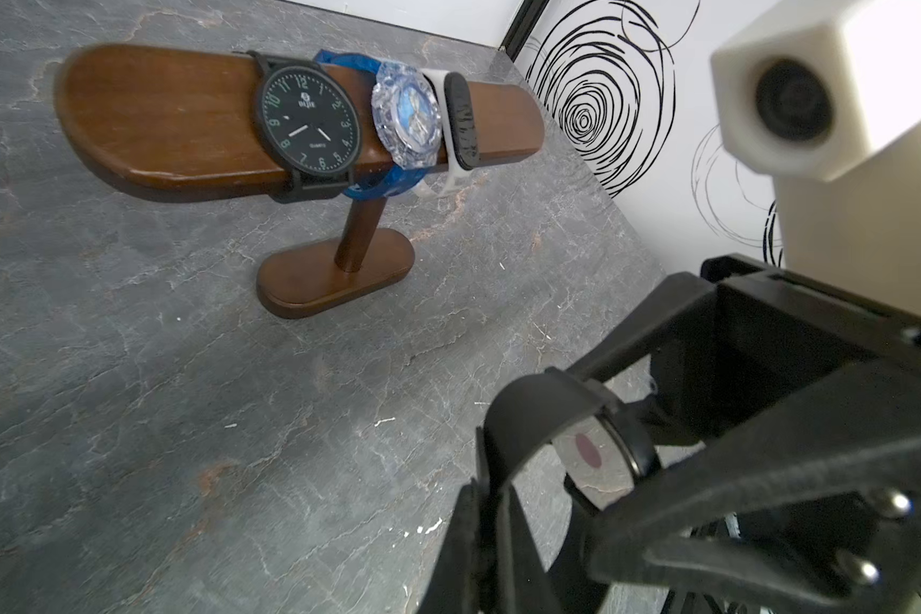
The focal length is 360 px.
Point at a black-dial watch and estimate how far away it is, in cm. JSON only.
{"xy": [307, 121], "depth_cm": 14.1}
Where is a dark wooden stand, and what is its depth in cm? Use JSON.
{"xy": [158, 116], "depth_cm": 11.7}
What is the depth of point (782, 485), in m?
0.074
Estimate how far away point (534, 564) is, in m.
0.065
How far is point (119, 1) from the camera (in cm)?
30.5
